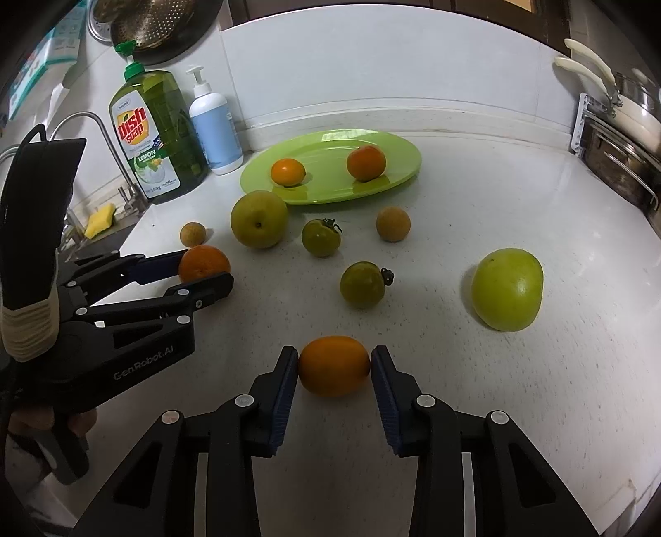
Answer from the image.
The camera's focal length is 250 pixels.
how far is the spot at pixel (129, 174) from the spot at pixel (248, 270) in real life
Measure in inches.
15.0 in
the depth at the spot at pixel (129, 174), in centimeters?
32.2 cm
